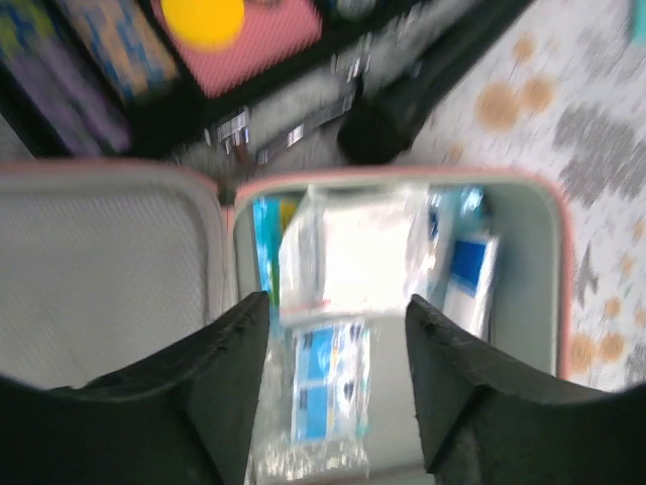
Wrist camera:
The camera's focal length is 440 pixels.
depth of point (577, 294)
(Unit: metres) About 0.388 m
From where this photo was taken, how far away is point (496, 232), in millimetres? About 328 mm
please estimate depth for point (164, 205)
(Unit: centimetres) About 22.6 cm
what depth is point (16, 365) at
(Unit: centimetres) About 25.8 cm
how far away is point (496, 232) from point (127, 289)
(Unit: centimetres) About 25.7 cm
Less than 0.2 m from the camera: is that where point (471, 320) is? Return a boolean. False
